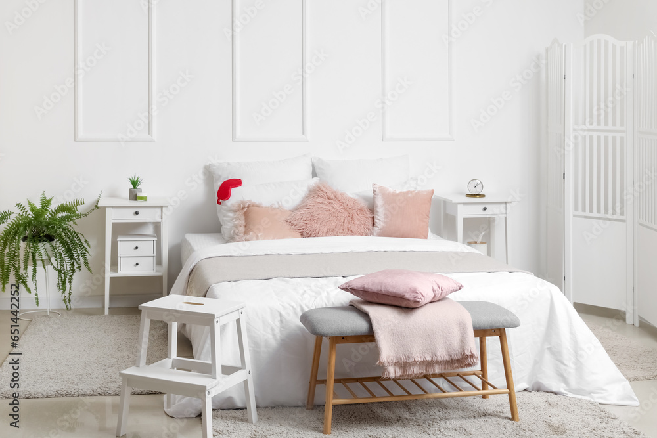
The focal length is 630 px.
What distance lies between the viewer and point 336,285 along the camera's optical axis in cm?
282

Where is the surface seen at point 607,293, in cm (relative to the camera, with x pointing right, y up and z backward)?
(182, -49, -414)

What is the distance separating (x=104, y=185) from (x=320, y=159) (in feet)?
4.90

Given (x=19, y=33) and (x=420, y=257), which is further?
(x=19, y=33)

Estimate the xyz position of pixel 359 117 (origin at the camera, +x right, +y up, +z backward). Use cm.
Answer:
(23, 74, -461)

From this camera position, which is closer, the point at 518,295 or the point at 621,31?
the point at 518,295

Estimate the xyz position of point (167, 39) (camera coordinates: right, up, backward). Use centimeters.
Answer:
(-110, 123, -434)

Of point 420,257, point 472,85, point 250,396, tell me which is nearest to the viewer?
point 250,396

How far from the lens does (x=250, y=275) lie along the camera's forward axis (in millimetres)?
2947

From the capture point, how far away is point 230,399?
2580 mm

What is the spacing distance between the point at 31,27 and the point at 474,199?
318cm

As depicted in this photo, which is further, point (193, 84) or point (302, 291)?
point (193, 84)

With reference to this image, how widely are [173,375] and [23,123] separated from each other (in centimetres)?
269

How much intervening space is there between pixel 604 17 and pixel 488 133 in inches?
44.7

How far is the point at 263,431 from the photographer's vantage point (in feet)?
7.86

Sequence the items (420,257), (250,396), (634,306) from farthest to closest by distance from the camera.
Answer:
(634,306) → (420,257) → (250,396)

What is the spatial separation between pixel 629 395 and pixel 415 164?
7.91ft

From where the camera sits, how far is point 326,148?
4.59m

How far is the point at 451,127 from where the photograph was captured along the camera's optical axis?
474 centimetres

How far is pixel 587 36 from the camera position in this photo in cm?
481

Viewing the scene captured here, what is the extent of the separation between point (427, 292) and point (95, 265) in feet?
9.29

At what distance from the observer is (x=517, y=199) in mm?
4828

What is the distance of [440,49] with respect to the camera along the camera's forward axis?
4.70 meters
